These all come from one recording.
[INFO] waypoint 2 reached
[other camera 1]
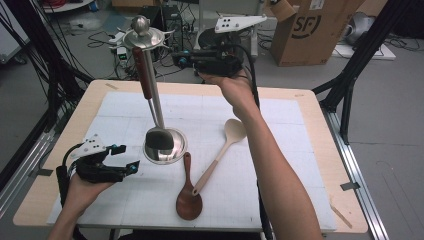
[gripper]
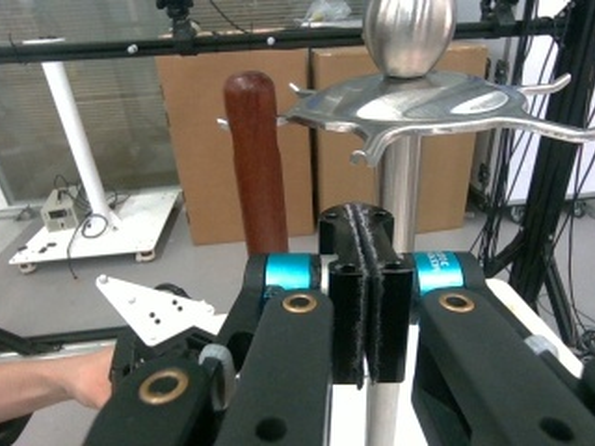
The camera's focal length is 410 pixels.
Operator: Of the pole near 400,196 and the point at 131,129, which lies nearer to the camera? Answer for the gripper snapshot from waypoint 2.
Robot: pole near 400,196
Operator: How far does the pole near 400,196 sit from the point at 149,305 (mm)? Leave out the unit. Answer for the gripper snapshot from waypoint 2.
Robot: 253
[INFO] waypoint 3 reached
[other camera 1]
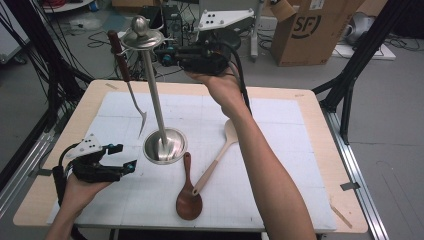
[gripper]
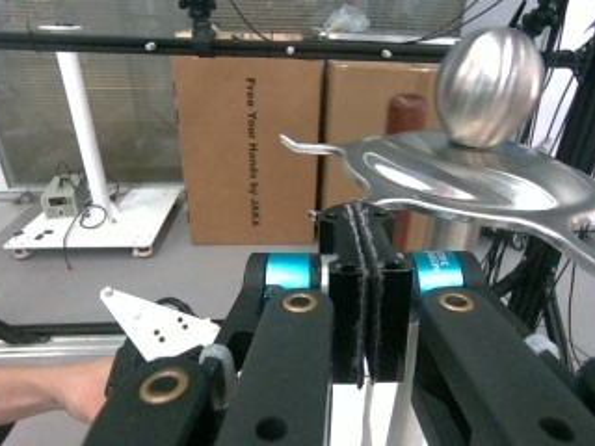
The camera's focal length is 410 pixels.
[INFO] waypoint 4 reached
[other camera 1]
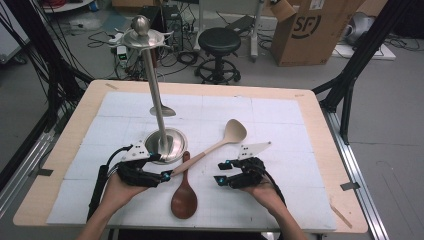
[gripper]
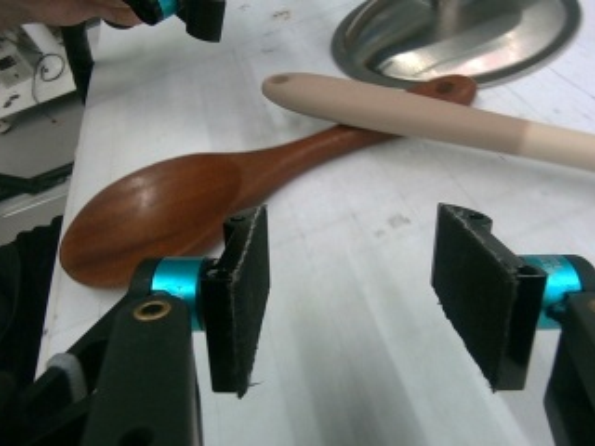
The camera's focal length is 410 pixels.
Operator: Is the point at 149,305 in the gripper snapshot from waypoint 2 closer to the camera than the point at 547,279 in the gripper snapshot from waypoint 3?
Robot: yes
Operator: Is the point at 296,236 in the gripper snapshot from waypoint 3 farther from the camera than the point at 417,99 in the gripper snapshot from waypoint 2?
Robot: yes
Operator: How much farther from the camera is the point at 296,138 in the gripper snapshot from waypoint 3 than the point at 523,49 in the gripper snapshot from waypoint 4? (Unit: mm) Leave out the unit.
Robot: 1619
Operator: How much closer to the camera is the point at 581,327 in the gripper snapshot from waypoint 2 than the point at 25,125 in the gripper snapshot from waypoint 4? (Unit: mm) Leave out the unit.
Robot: 383
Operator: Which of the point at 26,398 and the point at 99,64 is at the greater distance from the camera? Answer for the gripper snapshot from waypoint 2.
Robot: point at 99,64
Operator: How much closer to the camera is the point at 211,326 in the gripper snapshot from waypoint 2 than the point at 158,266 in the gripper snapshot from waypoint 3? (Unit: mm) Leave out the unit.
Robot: 1526
